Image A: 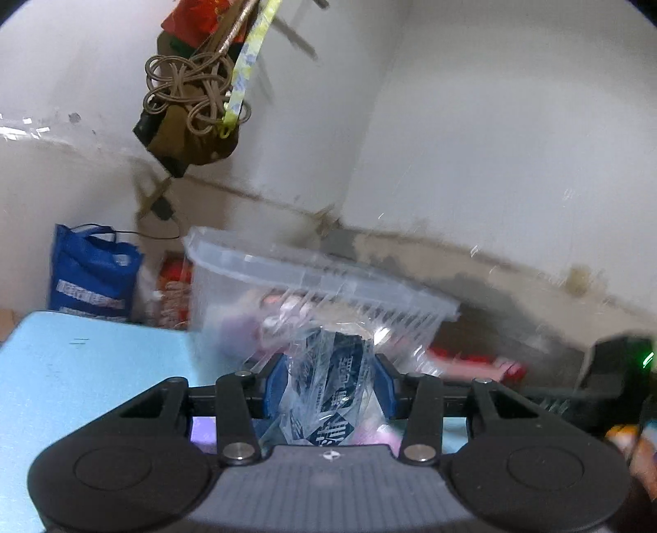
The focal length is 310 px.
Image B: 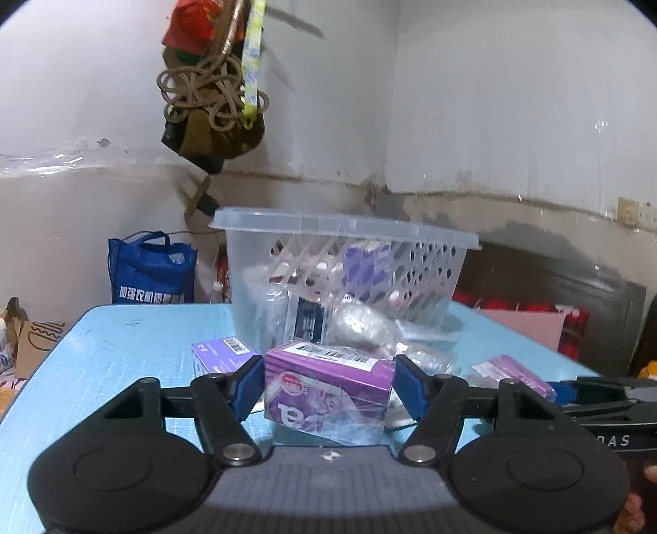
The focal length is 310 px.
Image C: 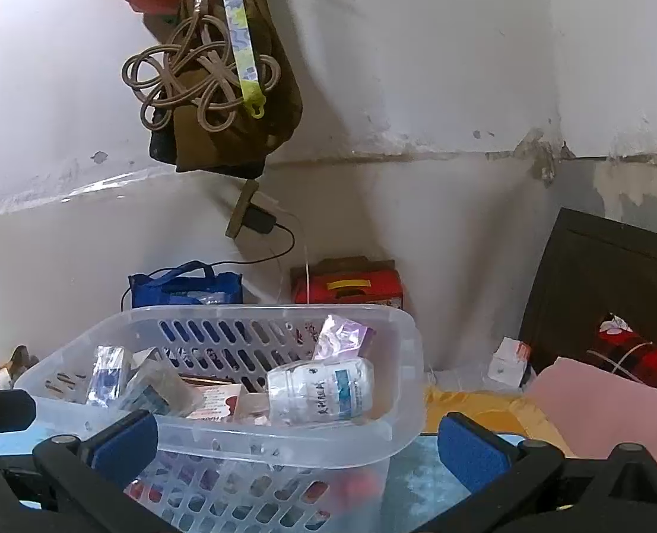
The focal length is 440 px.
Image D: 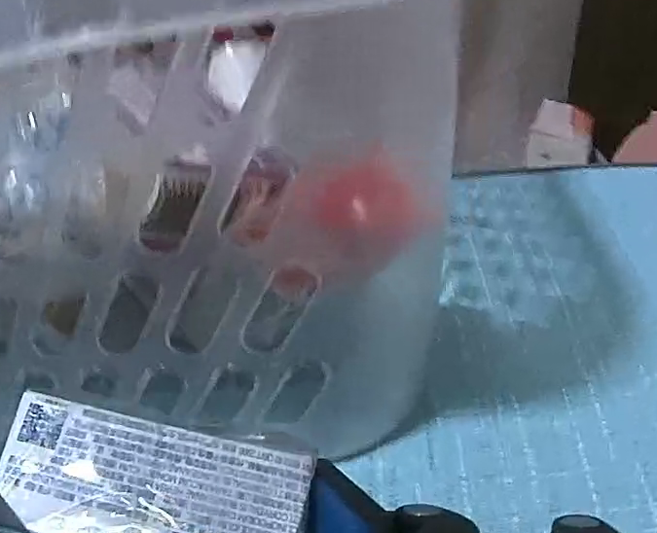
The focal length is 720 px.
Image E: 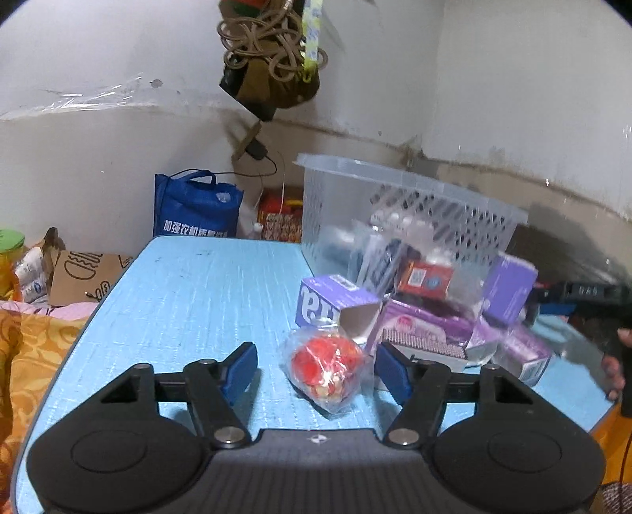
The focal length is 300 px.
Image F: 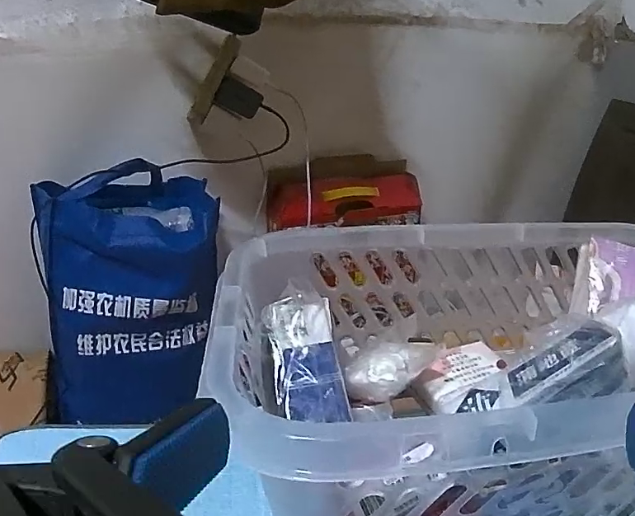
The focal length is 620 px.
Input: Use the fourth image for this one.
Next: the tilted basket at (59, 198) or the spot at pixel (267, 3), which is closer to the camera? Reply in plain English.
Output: That would be the spot at pixel (267, 3).
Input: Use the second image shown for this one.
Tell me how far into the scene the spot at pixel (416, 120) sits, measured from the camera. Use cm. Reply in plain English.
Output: Approximately 124.1 centimetres.
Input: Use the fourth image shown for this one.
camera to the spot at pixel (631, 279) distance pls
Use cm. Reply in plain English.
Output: About 23.3 centimetres.
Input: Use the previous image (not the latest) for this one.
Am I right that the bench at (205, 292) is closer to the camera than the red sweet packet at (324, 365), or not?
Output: Nope.
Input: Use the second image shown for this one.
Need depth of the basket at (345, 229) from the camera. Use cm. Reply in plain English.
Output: The camera is 25.1 centimetres from the basket at (345, 229).
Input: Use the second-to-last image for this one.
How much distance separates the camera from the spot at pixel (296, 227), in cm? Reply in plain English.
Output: Maybe 108.2 centimetres.
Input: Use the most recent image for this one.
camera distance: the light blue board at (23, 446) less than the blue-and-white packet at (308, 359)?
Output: Nope.
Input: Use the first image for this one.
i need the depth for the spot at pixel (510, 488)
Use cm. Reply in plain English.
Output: Around 4.2 centimetres.
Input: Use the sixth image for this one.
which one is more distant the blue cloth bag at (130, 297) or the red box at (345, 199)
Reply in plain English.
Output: The red box, I'd say.
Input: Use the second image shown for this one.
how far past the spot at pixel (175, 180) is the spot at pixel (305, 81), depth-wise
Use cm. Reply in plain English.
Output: My estimate is 18.7 centimetres.
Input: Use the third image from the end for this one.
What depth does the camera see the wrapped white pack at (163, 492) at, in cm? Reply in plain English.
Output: Approximately 11.6 centimetres.
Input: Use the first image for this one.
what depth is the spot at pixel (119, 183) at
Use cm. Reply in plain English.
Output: About 67.7 centimetres from the camera.
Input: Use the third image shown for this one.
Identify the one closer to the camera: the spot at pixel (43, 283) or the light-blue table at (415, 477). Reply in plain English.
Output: Should be the light-blue table at (415, 477).
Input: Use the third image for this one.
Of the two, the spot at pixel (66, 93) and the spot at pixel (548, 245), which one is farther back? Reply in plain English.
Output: Probably the spot at pixel (548, 245).
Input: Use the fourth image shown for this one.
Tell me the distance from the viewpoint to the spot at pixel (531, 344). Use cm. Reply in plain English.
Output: Looks like 21.0 centimetres.
